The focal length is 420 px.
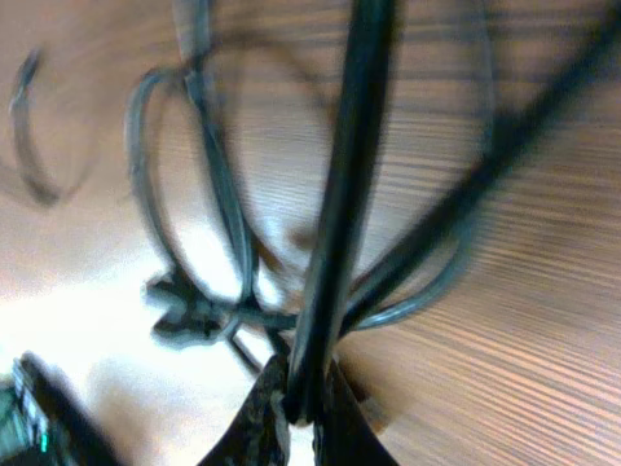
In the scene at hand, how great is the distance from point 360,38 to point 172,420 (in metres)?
0.28

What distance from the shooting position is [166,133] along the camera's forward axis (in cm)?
21.4

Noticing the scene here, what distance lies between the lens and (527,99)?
0.331 ft

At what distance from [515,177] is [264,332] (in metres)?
0.12

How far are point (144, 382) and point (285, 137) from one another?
0.798 feet

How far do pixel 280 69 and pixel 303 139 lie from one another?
0.089 ft

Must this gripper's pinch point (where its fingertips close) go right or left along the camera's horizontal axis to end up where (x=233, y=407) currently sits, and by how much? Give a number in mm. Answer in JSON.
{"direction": "left", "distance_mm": 40}

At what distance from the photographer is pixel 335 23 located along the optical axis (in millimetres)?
132

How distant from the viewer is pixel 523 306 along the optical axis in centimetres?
11.3

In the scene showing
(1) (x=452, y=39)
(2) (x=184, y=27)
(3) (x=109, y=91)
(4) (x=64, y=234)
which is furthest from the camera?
(4) (x=64, y=234)

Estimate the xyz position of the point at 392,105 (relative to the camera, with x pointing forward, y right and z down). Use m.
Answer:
(0.125, 0.024, -0.038)

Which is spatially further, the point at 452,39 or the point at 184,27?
the point at 184,27

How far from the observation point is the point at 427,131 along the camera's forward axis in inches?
4.71

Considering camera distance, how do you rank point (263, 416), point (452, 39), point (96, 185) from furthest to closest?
point (96, 185) > point (452, 39) > point (263, 416)

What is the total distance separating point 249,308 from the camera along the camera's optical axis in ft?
0.62

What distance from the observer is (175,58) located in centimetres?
19.4

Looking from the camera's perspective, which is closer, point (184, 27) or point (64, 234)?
point (184, 27)

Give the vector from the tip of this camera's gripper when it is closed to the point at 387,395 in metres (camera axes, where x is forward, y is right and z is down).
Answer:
(0.057, 0.030, 0.024)

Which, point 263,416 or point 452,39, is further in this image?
point 452,39

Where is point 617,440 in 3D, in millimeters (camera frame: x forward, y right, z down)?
(104, 76, 51)

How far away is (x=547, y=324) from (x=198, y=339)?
16.6 cm

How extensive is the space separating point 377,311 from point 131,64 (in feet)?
0.61

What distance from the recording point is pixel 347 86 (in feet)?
0.44

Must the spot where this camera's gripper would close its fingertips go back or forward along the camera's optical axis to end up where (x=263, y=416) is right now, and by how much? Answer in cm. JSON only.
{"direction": "back", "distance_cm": 3.0}

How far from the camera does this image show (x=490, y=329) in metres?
0.12

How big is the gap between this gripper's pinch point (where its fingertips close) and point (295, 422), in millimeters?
28

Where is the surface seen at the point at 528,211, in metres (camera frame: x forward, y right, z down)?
(0.106, 0.055, -0.005)
